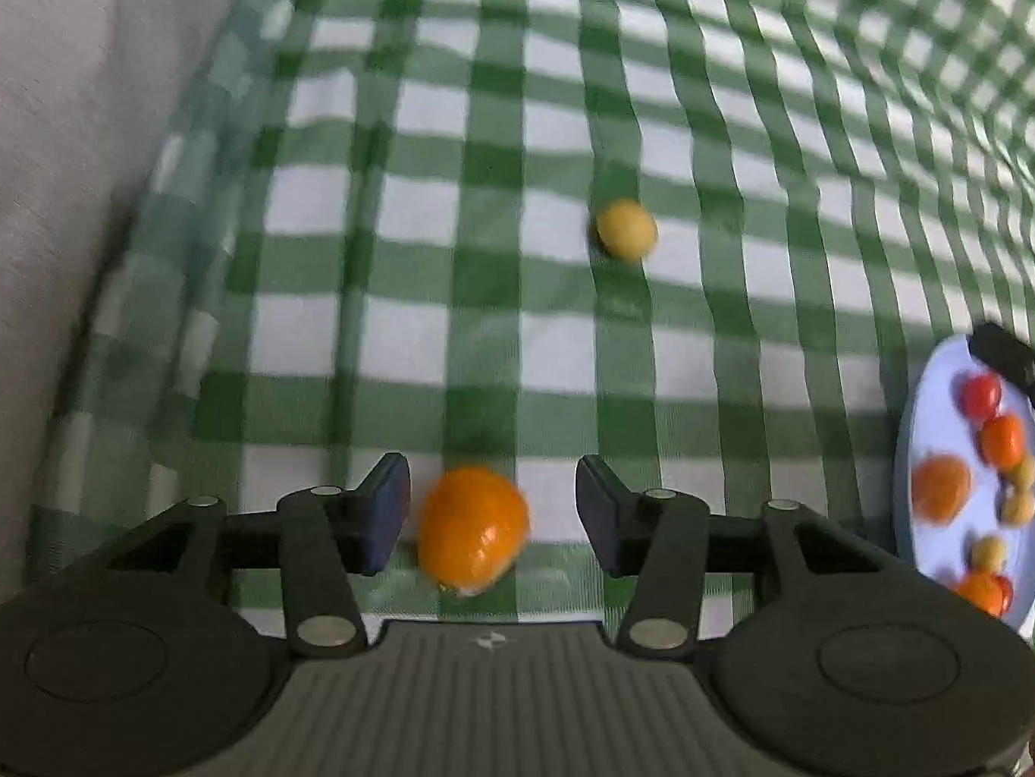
**To push the tan round fruit at pixel (x=626, y=229) toward the red tomato at pixel (x=980, y=391), which side of the tan round fruit at pixel (x=626, y=229) does my hand go on, left or right, from the camera's view? Format: JSON**
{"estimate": "left"}

**Someone behind the camera has a finger on the orange at pixel (x=475, y=517). Should I tell them to slide it left or right to reach the red tomato at pixel (x=980, y=391)? Format: JSON**
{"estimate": "right"}

